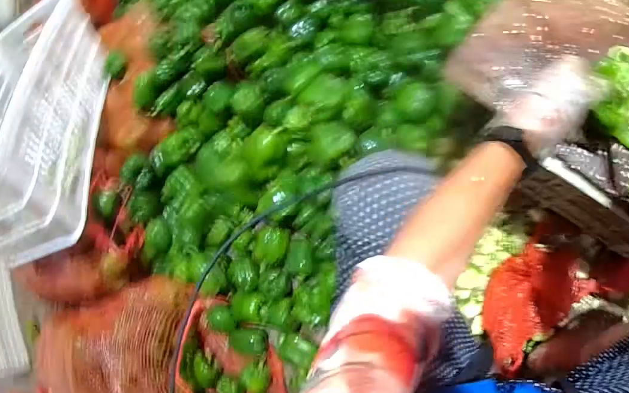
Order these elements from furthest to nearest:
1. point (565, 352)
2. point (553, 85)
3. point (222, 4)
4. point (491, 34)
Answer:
point (222, 4), point (565, 352), point (491, 34), point (553, 85)

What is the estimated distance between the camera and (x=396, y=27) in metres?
0.726

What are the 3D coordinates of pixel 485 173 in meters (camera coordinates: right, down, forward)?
(0.143, -0.019, 0.286)

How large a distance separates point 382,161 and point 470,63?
213 mm

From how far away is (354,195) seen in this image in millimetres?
334

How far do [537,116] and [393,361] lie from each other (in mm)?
250

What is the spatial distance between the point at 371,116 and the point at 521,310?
0.478m

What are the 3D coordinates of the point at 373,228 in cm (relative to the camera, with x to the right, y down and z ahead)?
(5.3, 2.9, 32.6)

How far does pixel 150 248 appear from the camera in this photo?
0.843m

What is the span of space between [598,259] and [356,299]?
57.7 cm

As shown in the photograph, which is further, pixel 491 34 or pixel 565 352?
pixel 565 352

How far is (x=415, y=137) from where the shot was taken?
66.8cm

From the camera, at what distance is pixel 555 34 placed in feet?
1.283

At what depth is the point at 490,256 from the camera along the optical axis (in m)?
0.636

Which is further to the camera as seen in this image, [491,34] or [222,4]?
[222,4]

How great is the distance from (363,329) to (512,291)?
485 mm

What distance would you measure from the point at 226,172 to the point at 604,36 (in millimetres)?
682

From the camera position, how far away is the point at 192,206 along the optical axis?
78.1 cm

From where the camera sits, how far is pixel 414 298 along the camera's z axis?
0.254m

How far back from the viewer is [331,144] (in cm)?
68.3

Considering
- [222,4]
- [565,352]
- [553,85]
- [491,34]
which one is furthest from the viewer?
[222,4]

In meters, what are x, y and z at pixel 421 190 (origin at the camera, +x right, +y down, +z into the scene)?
(0.095, -0.005, 0.321)
